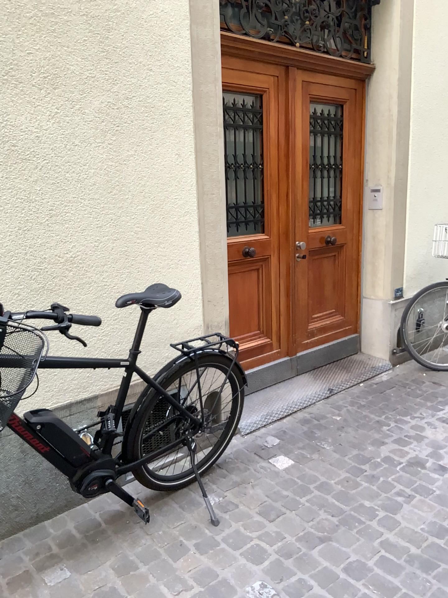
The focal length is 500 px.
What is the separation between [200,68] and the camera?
2.46 m

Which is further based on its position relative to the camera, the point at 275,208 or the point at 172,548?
the point at 275,208

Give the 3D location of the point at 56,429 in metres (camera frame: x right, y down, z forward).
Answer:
(-0.63, 0.49, 1.86)

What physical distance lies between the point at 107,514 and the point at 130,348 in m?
0.77

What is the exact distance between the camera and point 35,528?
7.15ft

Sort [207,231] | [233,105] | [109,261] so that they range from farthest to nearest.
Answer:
[233,105] > [207,231] > [109,261]

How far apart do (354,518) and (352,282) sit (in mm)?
2167

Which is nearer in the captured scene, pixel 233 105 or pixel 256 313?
pixel 233 105

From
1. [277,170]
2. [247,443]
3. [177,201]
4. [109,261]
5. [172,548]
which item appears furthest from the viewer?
[277,170]

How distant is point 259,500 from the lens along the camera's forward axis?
7.64ft

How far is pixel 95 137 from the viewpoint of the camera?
2154mm

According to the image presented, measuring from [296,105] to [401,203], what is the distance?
3.81 ft

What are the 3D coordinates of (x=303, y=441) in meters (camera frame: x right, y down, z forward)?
(0.45, 0.82, 2.84)

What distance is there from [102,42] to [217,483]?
208 centimetres

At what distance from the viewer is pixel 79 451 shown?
6.35 ft

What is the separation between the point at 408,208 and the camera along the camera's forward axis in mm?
3877

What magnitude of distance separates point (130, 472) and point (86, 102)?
5.26 feet

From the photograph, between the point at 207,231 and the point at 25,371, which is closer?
the point at 25,371

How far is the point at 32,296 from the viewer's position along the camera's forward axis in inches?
81.1

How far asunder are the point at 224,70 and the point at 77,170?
128cm

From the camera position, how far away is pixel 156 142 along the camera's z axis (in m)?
2.35

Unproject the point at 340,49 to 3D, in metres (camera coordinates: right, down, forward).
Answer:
(0.80, -1.72, 3.47)

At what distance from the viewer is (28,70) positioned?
1.94 metres
